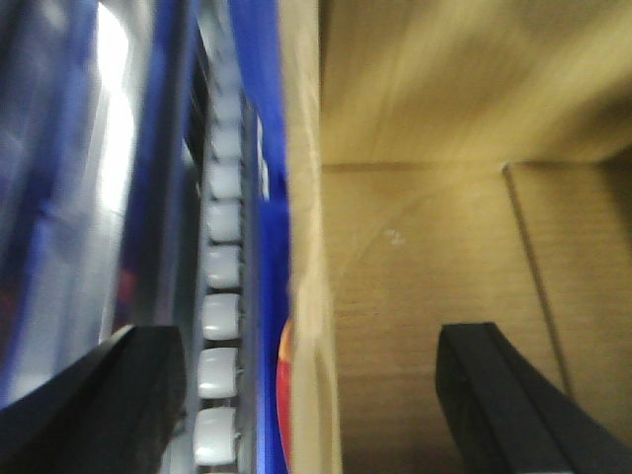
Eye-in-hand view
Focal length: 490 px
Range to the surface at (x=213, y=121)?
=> about 0.408 m
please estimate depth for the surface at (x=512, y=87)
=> about 0.288 m
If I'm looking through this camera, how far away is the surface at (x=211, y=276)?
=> about 0.337 m
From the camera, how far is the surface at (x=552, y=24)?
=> about 0.248 m
